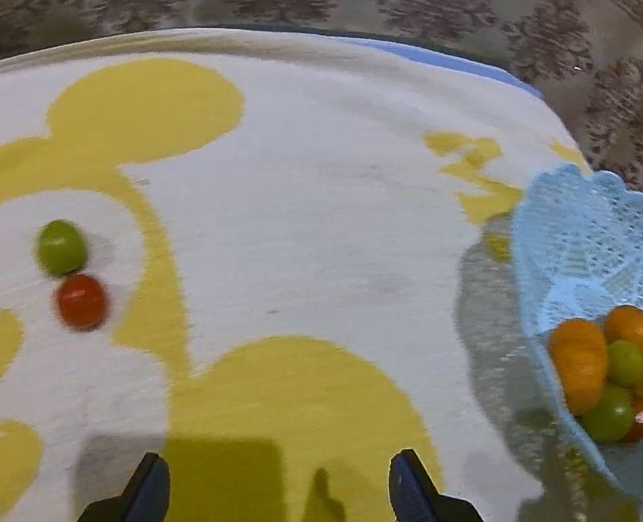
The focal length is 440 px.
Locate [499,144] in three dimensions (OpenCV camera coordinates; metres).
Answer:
(0.138, -0.095, 0.318)

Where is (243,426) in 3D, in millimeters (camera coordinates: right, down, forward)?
(-35, 75, 188)

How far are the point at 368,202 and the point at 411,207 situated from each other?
0.089 ft

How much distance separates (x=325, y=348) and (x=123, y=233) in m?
0.13

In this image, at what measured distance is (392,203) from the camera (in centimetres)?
27.1

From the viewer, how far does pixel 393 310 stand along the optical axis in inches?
9.12

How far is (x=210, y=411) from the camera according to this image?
7.46 inches

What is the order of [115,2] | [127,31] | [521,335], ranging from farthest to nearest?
[127,31], [115,2], [521,335]

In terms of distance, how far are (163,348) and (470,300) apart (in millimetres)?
169

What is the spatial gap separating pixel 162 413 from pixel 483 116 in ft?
1.05

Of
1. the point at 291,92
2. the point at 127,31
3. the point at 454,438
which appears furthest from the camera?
the point at 127,31

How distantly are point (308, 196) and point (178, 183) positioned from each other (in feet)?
0.26

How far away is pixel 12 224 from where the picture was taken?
22.3cm

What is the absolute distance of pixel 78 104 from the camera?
290 millimetres

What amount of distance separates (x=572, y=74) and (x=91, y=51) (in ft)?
1.75

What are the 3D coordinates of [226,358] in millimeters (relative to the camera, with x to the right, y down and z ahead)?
(-46, 47, 205)

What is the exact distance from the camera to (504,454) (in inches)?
7.71

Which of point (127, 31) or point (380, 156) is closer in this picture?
point (380, 156)

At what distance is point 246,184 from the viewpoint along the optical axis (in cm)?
26.4

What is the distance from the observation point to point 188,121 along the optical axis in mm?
291

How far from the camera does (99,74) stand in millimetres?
316

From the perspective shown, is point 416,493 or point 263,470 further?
point 263,470

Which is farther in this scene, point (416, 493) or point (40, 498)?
point (40, 498)
